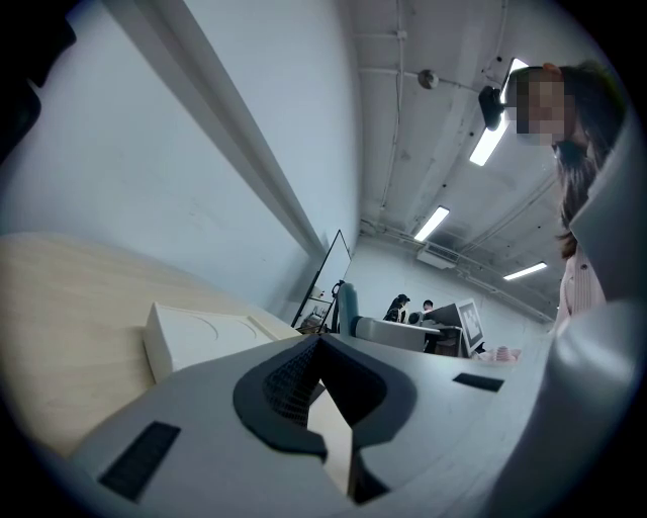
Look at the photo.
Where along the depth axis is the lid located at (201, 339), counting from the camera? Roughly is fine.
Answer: 0.2 meters.
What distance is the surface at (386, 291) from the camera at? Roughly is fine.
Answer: 3.7 meters.
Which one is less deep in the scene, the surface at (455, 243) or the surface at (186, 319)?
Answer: The surface at (186, 319).
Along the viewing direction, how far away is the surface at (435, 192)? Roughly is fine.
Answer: 2.3 meters.
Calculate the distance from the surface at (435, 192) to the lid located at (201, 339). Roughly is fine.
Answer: 3.3 meters.
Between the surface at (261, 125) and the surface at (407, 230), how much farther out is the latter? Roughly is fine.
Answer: 2.9 meters.
